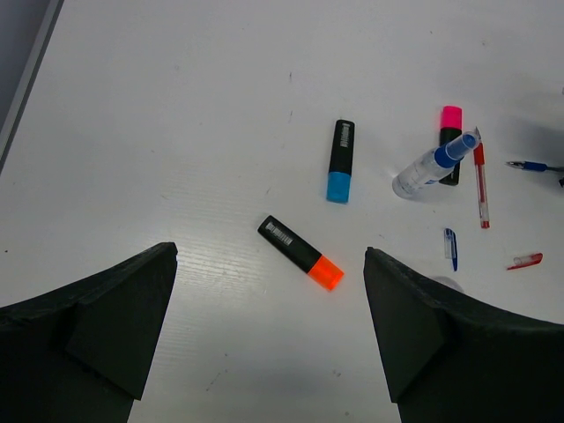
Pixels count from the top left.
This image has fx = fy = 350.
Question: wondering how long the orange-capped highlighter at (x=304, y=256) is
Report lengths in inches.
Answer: around 4.1in

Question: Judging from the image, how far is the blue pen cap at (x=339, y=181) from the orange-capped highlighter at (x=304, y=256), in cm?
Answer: around 9.7cm

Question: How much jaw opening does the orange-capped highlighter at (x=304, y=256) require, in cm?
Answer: around 2.6cm

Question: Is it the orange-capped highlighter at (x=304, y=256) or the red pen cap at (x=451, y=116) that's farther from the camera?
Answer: the red pen cap

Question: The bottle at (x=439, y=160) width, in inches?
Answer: around 1.1in

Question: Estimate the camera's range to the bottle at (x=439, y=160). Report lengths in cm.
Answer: around 33.2cm

